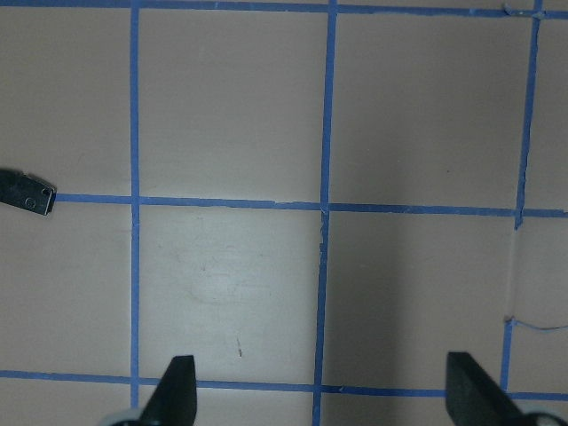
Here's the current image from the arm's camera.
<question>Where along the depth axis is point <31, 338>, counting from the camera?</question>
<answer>0.54 m</answer>
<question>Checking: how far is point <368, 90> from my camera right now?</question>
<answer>0.50 m</answer>
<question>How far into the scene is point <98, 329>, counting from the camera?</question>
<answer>0.54 m</answer>
